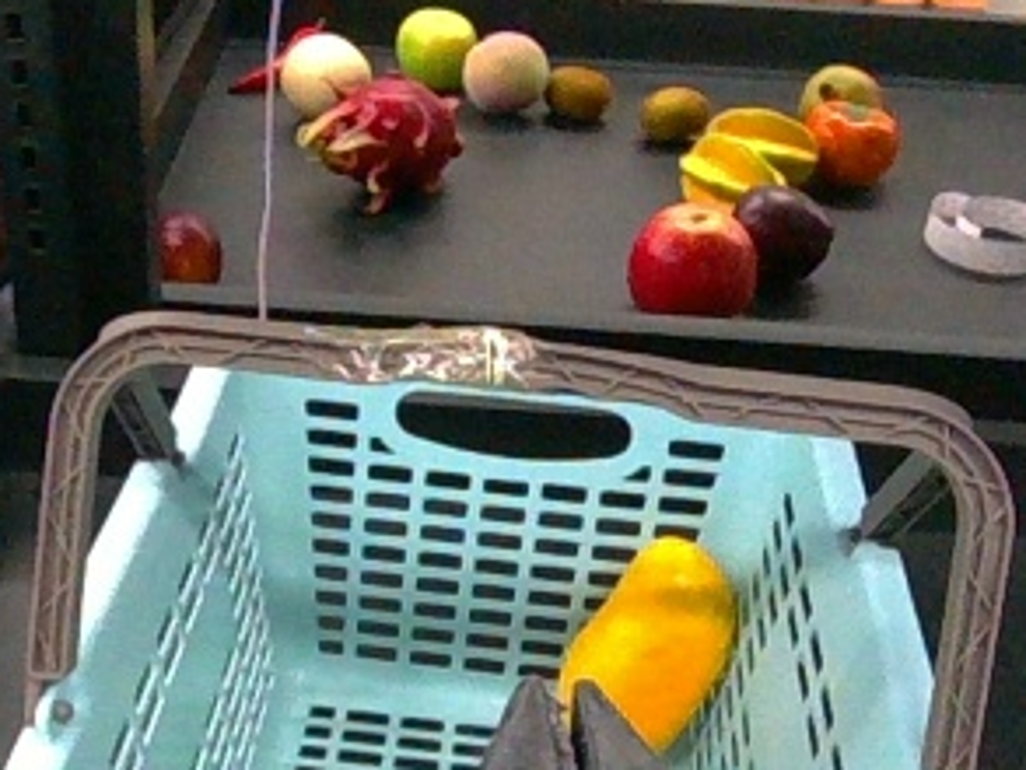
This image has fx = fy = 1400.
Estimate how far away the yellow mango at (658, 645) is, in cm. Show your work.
Actual size ≈ 6.3 cm
Opposite edges: (603, 605), (713, 686)
Size in pixels = √((713 - 603)² + (686 - 605)²) = 137 px
Distance = focal length × actual size / size in pixels = 1400 × 6.3 / 137 = 64.4 cm
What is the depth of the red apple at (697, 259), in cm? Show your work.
Actual size ≈ 9.2 cm
Opposite edges: (632, 256), (754, 263)
Size in pixels = √((754 - 632)² + (263 - 256)²) = 122 px
Distance = focal length × actual size / size in pixels = 1400 × 9.2 / 122 = 105.6 cm
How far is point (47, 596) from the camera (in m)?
0.437
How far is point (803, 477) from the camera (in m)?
0.596
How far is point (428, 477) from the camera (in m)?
0.678
